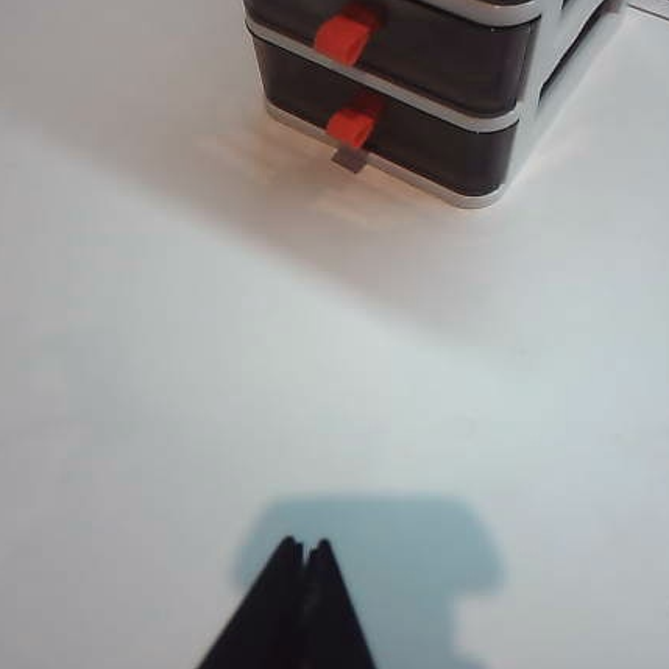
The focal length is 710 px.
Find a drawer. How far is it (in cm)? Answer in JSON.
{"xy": [462, 159], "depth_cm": 29.9}
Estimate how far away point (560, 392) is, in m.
0.28
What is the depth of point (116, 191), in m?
0.33
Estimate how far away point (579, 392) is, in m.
0.28
